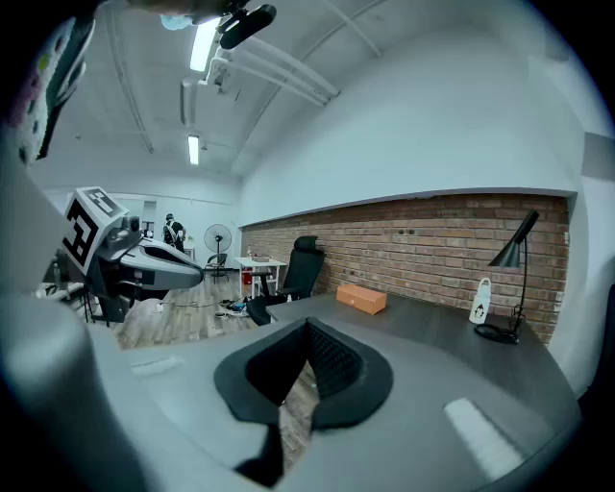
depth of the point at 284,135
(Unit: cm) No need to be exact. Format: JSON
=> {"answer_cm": 209}
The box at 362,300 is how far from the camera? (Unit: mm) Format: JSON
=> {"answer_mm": 705}
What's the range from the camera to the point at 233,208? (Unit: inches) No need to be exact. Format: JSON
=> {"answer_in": 160}
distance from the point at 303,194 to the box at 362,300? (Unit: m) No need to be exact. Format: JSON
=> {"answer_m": 1.32}
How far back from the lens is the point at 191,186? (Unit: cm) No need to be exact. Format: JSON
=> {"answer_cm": 334}
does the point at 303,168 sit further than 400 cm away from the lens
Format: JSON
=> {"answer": false}
